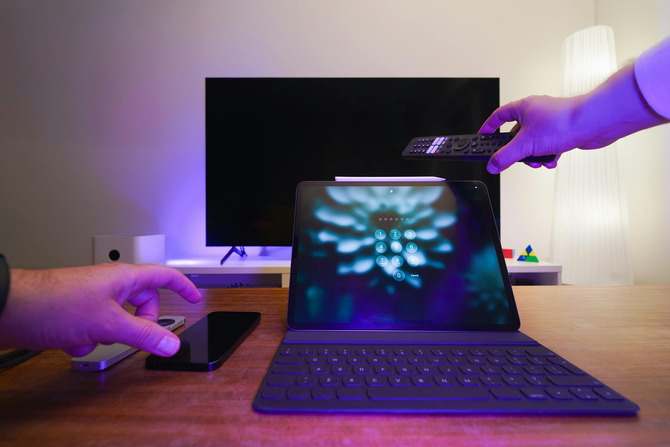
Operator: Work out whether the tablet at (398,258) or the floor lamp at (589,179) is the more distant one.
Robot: The floor lamp is further away.
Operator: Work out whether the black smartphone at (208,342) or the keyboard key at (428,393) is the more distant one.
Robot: The black smartphone is further away.
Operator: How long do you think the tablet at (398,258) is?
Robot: Roughly 24.6 centimeters.
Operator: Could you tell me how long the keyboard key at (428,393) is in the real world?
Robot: Looks like 9.0 centimeters.
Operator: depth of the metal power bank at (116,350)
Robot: Maybe 36.4 centimeters.
